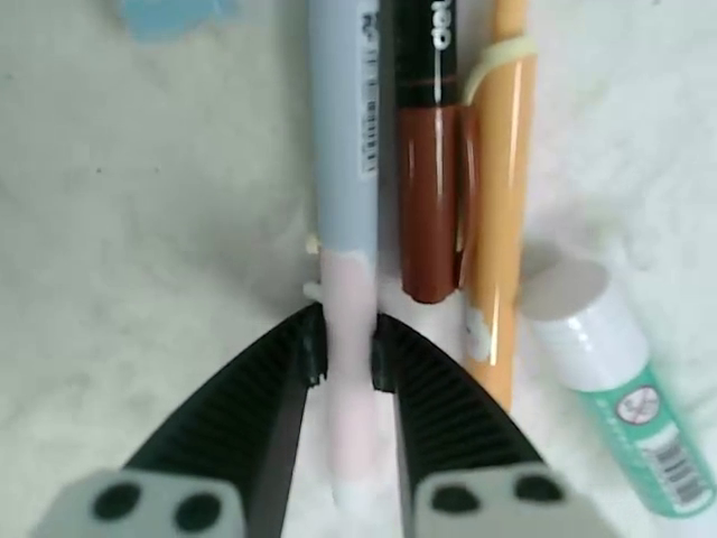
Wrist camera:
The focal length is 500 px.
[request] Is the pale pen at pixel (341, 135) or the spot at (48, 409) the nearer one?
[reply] the pale pen at pixel (341, 135)
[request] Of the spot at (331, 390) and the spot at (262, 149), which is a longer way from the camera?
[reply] the spot at (331, 390)
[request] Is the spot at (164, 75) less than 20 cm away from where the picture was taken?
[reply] yes
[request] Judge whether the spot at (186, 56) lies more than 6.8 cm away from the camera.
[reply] yes
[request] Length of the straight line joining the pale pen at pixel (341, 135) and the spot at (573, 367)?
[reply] approx. 7.3 cm
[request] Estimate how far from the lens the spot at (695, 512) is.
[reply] approx. 13.0 cm
